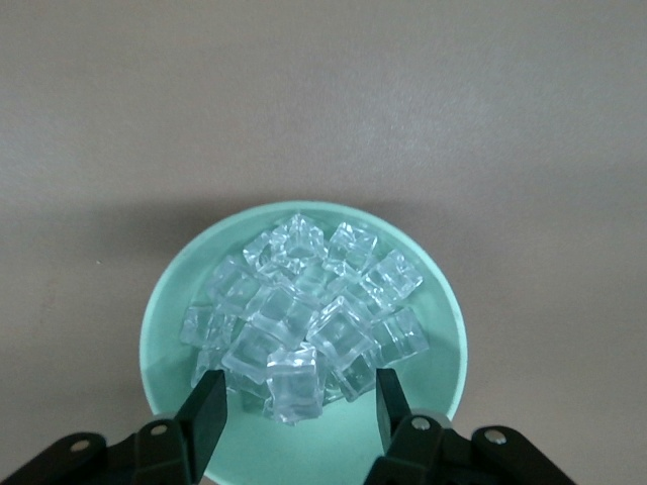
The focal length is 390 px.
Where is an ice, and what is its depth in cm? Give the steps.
Pixel: (246, 358)
Opposite edges: (241, 373), (262, 331)
Size in the image = sqrt((262 - 241)^2 + (373 - 331)^2) = 47 px
Physical size: about 2.1 cm
Distance from the camera = focal length * physical size / size in the image = 390 * 2.1 / 47 = 17.4 cm
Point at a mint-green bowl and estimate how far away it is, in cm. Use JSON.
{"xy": [331, 449], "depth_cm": 18.9}
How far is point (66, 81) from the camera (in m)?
0.193
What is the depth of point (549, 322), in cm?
21.1
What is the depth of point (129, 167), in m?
0.200
